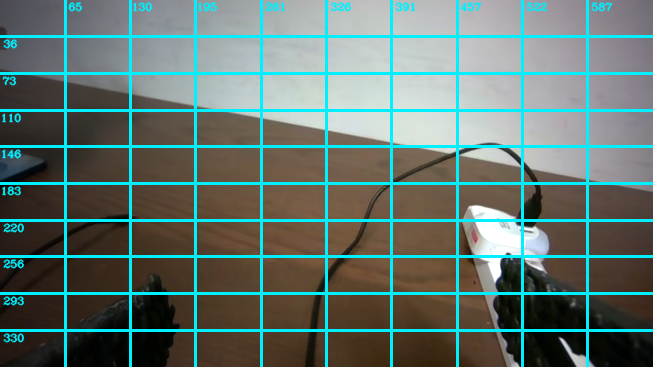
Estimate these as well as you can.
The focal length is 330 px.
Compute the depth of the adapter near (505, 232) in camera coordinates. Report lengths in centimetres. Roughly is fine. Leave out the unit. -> 32
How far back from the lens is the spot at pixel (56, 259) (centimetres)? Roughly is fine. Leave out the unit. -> 30
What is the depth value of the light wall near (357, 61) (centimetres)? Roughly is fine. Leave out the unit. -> 55
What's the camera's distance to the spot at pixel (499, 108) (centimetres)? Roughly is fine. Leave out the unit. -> 54
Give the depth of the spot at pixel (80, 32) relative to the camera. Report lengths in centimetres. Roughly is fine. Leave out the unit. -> 62
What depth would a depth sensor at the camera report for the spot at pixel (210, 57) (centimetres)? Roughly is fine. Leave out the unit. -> 59
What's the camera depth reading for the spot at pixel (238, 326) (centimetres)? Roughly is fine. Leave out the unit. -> 27
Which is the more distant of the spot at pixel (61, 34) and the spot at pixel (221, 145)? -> spot at pixel (61, 34)
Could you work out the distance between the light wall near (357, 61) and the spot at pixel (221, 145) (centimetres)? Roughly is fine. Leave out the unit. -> 26
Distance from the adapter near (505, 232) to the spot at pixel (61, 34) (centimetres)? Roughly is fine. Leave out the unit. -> 82
